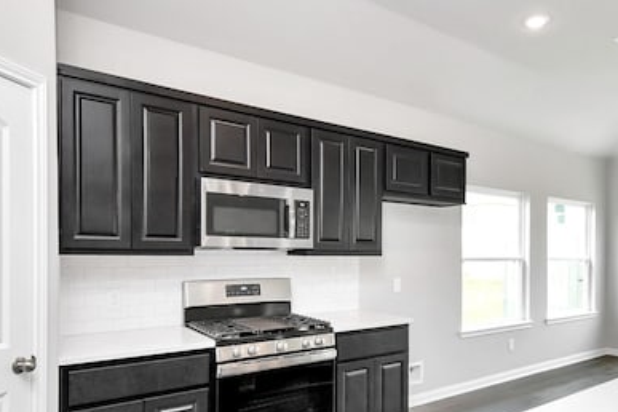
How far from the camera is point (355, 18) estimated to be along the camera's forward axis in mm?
3444

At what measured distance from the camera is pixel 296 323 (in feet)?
10.4

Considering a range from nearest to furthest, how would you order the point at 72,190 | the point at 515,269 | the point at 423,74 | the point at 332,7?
the point at 72,190, the point at 332,7, the point at 423,74, the point at 515,269

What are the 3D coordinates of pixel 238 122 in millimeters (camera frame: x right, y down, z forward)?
(-408, -498, 3140)

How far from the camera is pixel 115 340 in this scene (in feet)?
9.00

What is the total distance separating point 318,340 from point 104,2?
2302 millimetres

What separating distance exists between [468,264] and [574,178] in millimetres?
2263

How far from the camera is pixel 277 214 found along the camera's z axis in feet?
10.6

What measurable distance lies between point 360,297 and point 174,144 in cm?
198

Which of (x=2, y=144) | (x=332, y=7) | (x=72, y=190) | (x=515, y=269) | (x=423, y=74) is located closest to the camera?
(x=2, y=144)

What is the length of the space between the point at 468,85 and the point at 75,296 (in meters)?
3.49

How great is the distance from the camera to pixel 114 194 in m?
2.73

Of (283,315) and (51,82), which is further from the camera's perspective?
(283,315)

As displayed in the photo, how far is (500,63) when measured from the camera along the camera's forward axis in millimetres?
4229

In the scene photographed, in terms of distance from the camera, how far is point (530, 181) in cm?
544

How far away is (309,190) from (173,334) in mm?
1225

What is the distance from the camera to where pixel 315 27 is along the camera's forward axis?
3466mm

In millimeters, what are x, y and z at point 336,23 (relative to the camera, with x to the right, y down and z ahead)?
(201, -1219, 3452)

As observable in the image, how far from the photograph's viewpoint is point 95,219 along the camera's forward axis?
2.68m

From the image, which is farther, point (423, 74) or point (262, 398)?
point (423, 74)

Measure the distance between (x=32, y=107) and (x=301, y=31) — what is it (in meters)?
1.79

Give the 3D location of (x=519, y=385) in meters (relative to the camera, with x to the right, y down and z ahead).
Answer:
(2.23, 1.90, 4.86)

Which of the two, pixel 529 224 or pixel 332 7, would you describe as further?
pixel 529 224
